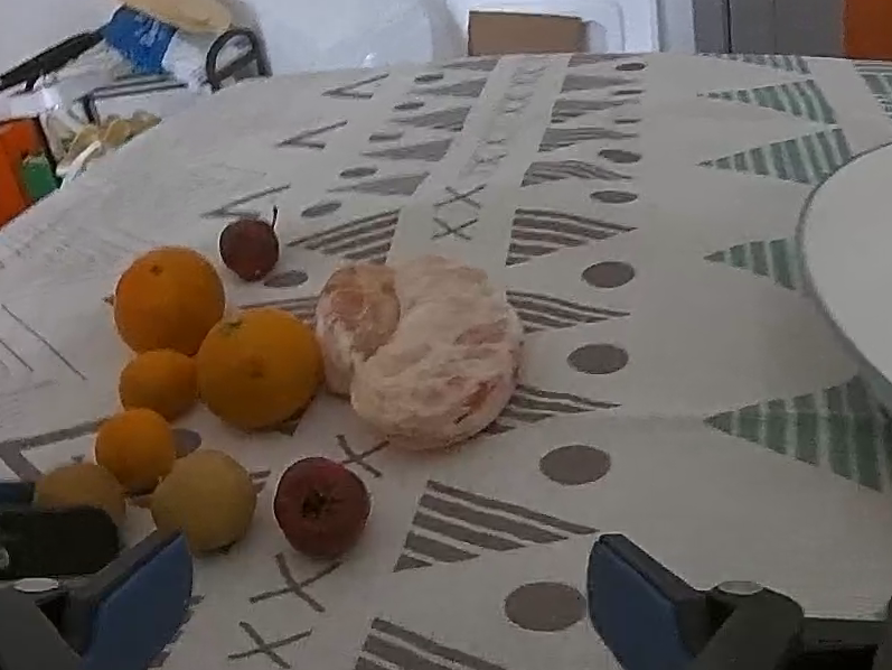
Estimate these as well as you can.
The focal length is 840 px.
> I'm curious how wide the small dark red fruit at [321, 502] is. Give it in mm.
Something like 24 millimeters.
